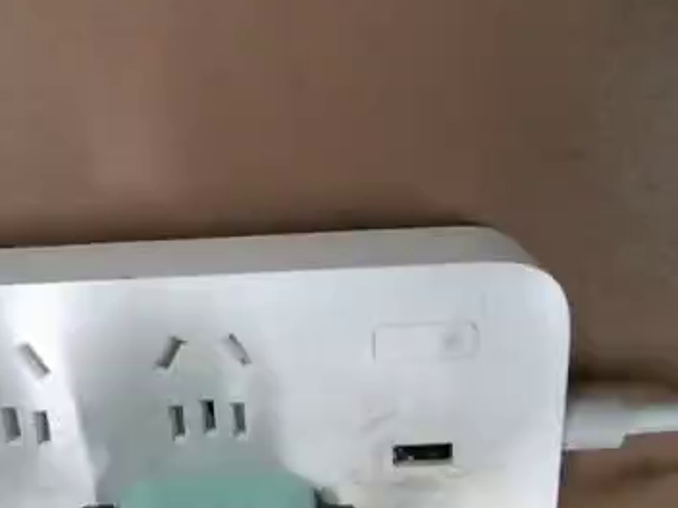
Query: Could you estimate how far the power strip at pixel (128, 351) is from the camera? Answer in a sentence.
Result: In camera coordinates, the power strip at pixel (128, 351) has a depth of 144mm.
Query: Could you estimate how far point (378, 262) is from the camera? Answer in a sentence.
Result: In camera coordinates, point (378, 262) has a depth of 148mm.
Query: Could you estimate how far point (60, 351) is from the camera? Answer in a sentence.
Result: In camera coordinates, point (60, 351) has a depth of 143mm.
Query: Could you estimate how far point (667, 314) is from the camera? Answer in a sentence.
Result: In camera coordinates, point (667, 314) has a depth of 184mm.
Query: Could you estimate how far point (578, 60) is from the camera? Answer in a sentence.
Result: In camera coordinates, point (578, 60) has a depth of 165mm.
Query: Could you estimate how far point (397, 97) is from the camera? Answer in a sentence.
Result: In camera coordinates, point (397, 97) has a depth of 164mm.
